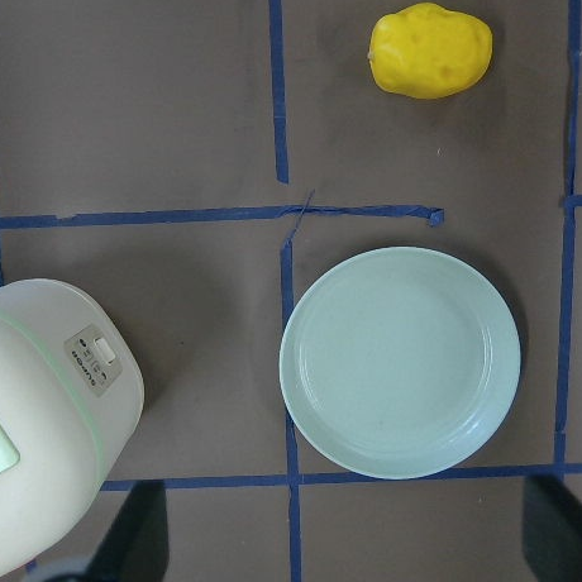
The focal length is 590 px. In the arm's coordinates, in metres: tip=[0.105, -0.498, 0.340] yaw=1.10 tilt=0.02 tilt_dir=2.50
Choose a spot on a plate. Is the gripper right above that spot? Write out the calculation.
Plate: at (400, 361)
Going straight down, the gripper lands at: (312, 311)
Gap right in the image ≈ 0.075 m
Gap up in the image ≈ -0.047 m
Image right, in the arm's axes = (cos(yaw), sin(yaw)) = (cos(1.10), sin(1.10)) = (0.454, 0.891)
Image up, in the arm's axes = (-sin(yaw), cos(yaw)) = (-0.891, 0.454)
Move = gap right × image right + gap up × image up = 0.075 × (0.454, 0.891) + (-0.047) × (-0.891, 0.454) = (0.076, 0.045) m
Goal = tip + move = (0.105, -0.498) + (0.076, 0.045) = (0.181, -0.453) m
Length of the move = √(0.076² + 0.045²) = 0.088 m
Lined up (within 0.02 m)? 0.088 ≥ 0.02, so no
